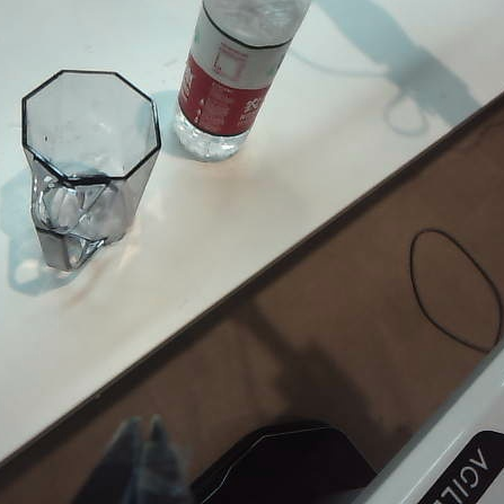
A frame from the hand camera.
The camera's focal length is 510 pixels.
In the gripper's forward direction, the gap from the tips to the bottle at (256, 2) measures 26.6cm.
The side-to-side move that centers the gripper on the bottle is 4.3cm to the right.
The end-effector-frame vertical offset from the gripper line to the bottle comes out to 5.2cm up.
